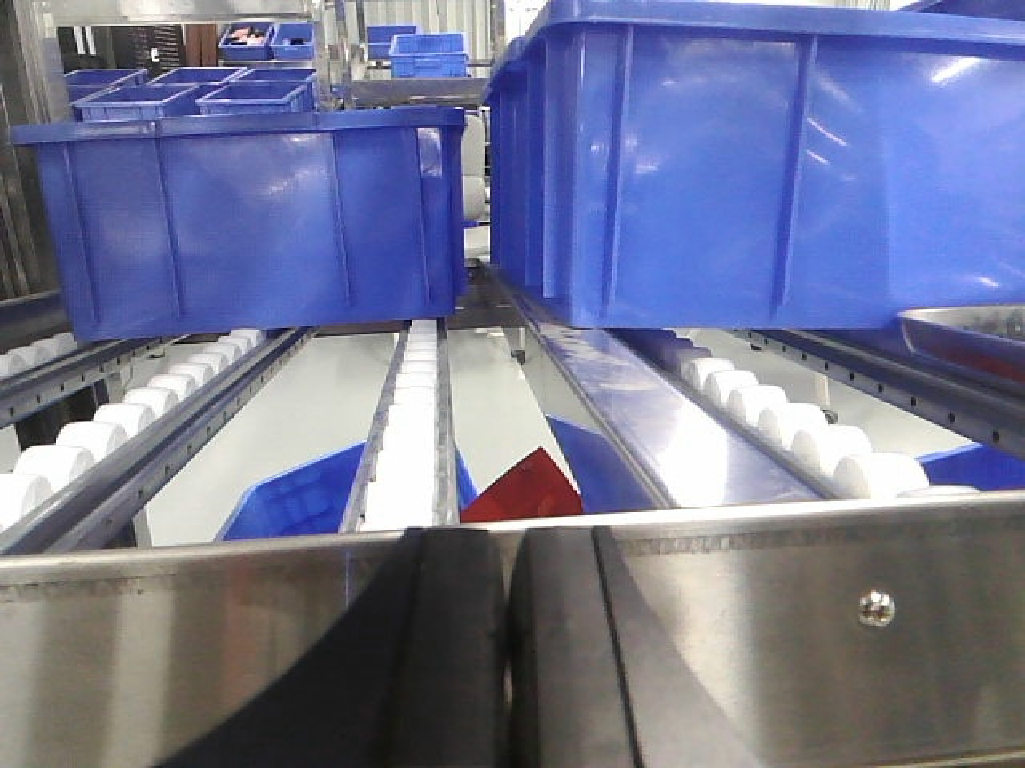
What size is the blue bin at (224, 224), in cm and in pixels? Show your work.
Actual size ≈ 30.1 cm
Edge pixels: (51, 232), (459, 214)
Apparent size = √((459 − 51)² + (232 − 214)²) = 408 px
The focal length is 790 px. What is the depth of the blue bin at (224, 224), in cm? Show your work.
Distance from the camera = focal length × actual size ÷ apparent size = 790 × 30.1 ÷ 408 = 58.3 cm
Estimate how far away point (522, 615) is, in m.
0.085
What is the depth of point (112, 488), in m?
0.378
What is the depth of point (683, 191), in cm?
40.5
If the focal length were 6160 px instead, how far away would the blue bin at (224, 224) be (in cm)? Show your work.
Distance from the camera = focal length × actual size ÷ apparent size = 6160 × 30.1 ÷ 408 = 454.5 cm
